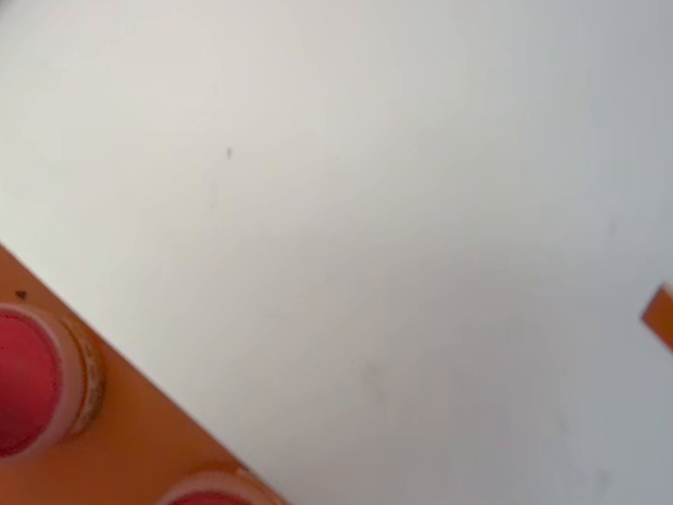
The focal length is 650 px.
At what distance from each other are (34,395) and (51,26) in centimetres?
7.7

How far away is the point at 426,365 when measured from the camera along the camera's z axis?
0.354 ft

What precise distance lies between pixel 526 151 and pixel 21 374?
0.112m

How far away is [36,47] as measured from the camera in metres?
0.119

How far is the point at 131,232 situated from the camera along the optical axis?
104 mm

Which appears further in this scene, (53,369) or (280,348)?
(53,369)

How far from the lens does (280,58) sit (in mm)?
115

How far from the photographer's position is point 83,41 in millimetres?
116

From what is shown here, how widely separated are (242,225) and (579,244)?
0.179 ft

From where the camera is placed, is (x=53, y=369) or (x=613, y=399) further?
(x=53, y=369)

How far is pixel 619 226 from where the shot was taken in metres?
0.123

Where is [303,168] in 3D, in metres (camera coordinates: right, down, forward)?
(-0.006, -0.013, 0.110)

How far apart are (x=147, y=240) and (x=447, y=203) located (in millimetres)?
49

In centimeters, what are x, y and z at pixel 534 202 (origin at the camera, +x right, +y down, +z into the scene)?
(3.0, -0.8, 11.8)

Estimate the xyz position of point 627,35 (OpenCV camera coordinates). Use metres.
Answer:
(0.047, -0.035, 0.129)

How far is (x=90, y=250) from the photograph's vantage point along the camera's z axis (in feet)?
0.337

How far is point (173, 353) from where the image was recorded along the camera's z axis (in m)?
0.099

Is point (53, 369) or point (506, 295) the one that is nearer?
point (506, 295)

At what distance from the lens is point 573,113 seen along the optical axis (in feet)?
0.405

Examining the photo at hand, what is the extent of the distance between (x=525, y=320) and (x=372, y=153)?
3.4 cm

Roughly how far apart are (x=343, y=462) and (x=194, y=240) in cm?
3.9
